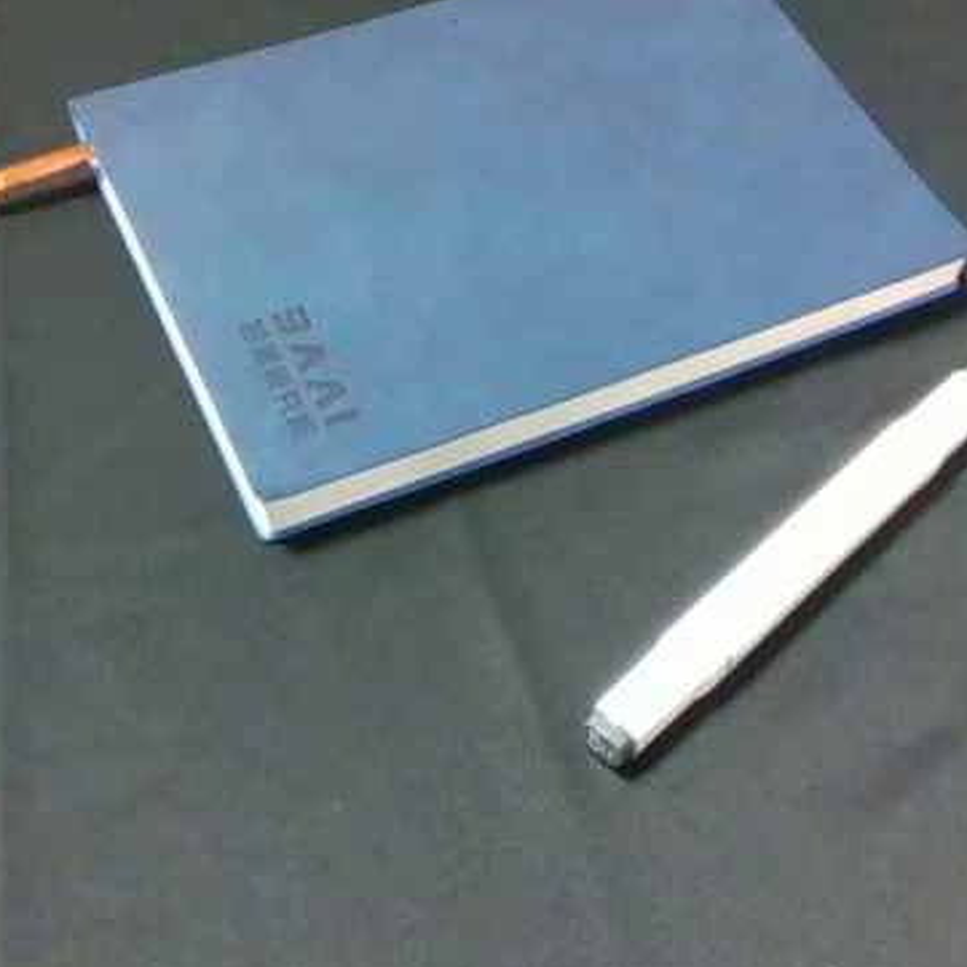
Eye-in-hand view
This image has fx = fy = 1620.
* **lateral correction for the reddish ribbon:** 123 mm to the left
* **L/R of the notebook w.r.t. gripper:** right
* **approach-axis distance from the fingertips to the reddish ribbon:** 351 mm
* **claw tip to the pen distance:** 282 mm
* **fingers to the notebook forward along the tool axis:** 332 mm
